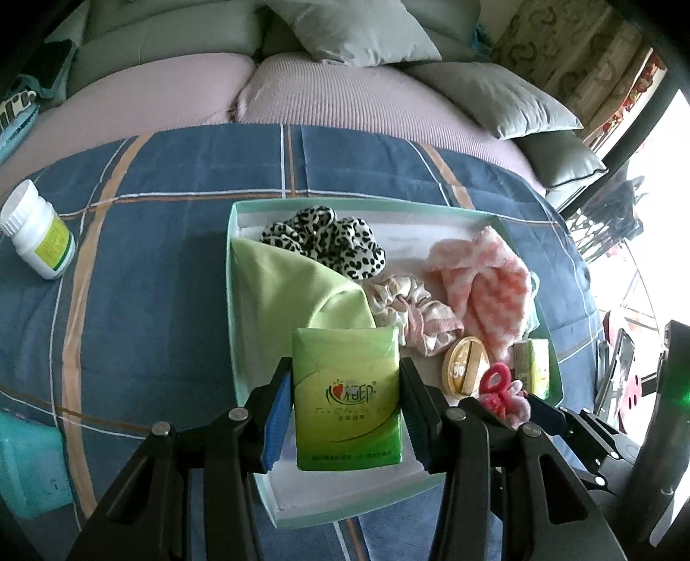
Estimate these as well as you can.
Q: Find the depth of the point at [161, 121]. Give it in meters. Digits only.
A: 0.28
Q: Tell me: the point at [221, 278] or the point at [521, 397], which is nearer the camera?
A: point at [521, 397]
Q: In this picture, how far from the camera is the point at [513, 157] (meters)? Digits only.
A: 0.49
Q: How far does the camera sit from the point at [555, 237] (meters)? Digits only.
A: 0.33
